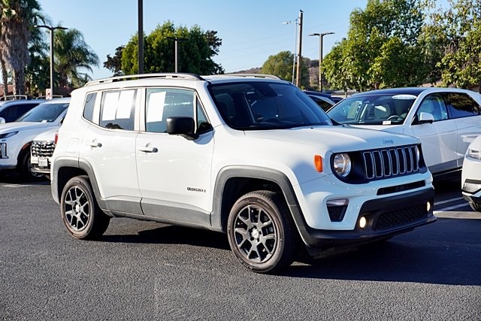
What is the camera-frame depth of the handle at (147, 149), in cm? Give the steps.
Edge pixels: (139, 147), (158, 150)
Physical size across the view: about 17.5 cm
Size in the image = sqrt((158 - 139)^2 + (150 - 147)^2) = 19 px
Focal length: about 680 px
Distance = focal length * physical size / size in the image = 680 * 17.5 / 19 = 626.3 cm
